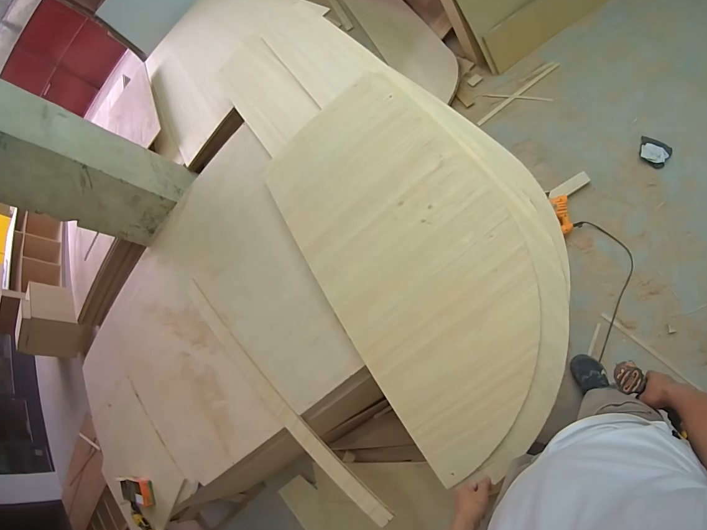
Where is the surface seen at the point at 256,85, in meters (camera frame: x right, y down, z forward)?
(-0.479, -0.836, 1.619)

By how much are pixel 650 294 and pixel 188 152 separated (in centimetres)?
244.6

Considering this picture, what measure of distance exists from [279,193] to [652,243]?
1402 millimetres

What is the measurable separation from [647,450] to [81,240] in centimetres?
349.6

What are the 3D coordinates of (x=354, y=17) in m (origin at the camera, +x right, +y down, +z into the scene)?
(-0.052, -1.619, 2.132)

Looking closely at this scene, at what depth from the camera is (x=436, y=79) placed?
1692mm

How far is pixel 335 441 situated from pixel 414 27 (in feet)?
6.975

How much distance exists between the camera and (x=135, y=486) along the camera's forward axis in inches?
56.33

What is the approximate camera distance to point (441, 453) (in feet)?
2.735

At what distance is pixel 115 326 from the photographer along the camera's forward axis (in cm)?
191.0

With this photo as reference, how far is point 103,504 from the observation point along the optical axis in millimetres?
2142

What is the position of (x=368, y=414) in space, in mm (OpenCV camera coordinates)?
(53, 618, 1508)

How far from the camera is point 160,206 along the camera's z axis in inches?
68.33

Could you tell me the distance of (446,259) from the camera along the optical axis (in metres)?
0.935

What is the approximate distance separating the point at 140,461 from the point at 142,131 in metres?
2.124

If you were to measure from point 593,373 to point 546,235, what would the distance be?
0.645 m

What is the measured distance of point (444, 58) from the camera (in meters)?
1.669

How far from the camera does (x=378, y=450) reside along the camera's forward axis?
1497mm
